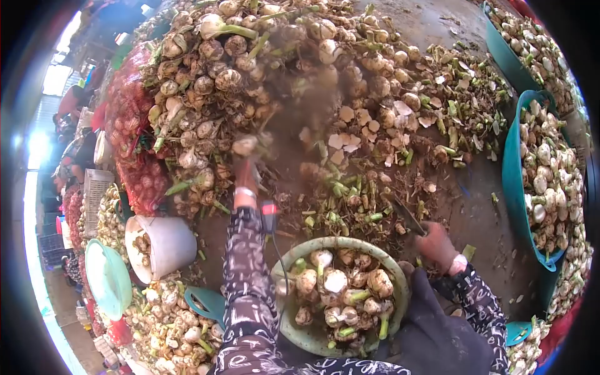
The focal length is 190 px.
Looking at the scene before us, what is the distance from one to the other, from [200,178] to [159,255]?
29.2cm

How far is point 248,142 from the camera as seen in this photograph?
46.3 centimetres

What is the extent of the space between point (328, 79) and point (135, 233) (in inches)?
32.41

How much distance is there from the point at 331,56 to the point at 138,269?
91.8 centimetres

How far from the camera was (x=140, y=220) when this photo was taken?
464mm

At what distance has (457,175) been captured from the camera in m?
0.419

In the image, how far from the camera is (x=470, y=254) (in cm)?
39.8

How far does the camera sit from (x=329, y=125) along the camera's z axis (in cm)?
48.8

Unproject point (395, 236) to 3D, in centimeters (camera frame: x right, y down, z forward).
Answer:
(24.4, 10.1, 47.4)

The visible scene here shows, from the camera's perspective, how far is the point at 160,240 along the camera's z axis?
47.9 cm

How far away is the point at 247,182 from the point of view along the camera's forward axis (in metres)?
0.427

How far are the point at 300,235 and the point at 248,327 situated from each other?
345 mm

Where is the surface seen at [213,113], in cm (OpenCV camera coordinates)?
(-26.5, -24.7, 47.2)

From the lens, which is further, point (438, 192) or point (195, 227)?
point (195, 227)

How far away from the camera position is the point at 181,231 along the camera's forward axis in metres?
0.583

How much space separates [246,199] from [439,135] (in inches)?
21.64

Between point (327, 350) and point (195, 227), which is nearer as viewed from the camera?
point (327, 350)

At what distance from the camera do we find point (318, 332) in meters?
0.463

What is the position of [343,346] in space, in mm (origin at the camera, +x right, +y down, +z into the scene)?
(107, 409, 412)

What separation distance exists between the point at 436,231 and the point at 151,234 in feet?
2.529
